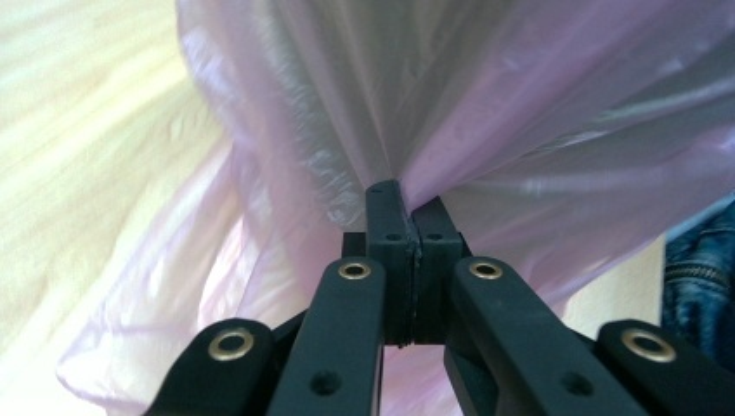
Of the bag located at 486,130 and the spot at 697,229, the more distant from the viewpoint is the spot at 697,229.
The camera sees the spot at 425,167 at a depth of 4.6 inches.
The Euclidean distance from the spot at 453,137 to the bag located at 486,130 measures 0.4 inches.
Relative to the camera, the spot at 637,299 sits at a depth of 7.1 inches.
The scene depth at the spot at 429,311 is 3.4 inches.
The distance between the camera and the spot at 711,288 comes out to 8.4 inches.
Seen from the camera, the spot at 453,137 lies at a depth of 4.6 inches.
